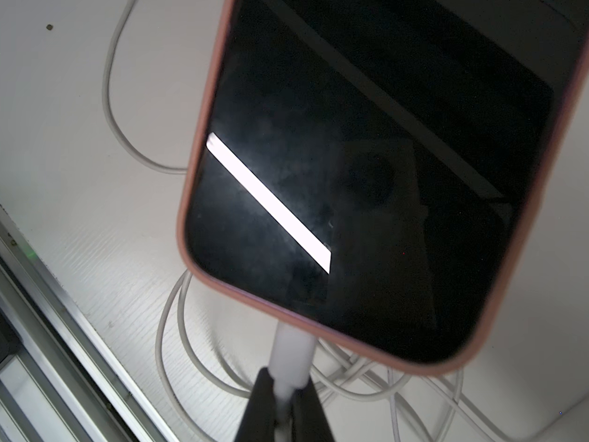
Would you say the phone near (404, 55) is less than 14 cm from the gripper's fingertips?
yes
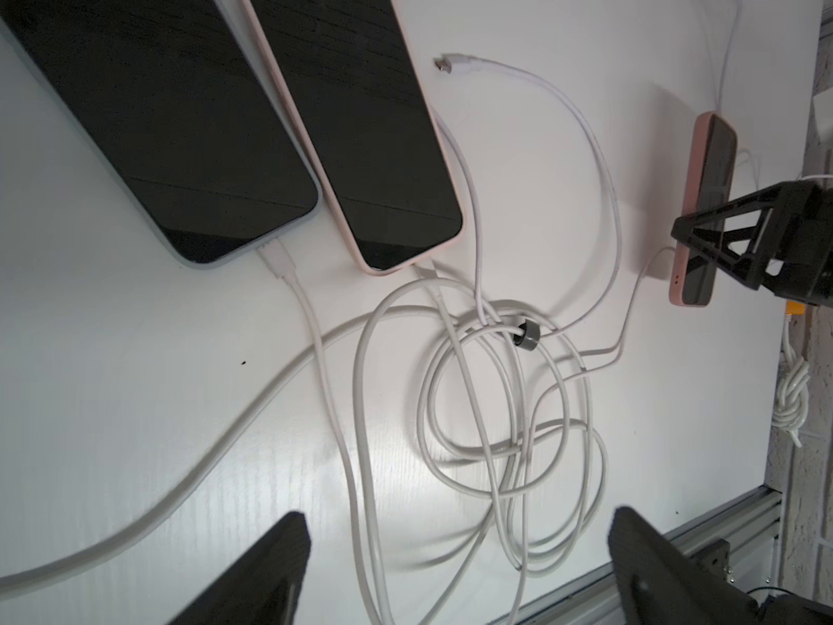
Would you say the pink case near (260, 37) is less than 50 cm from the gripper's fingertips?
yes
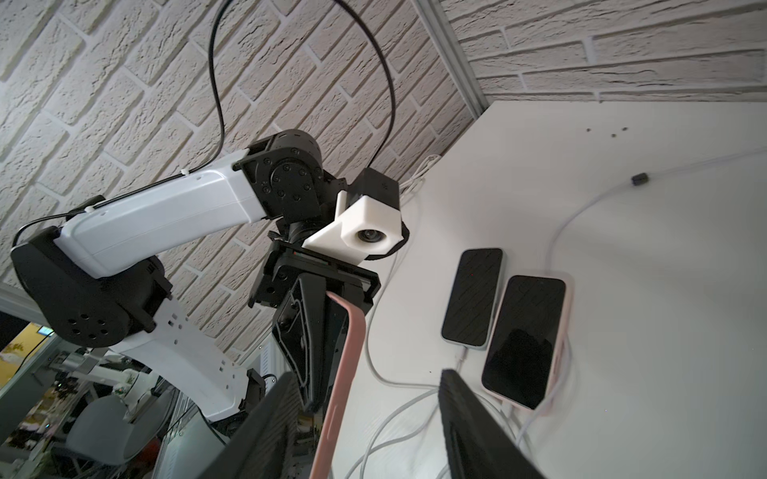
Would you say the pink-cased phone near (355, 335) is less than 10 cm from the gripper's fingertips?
yes
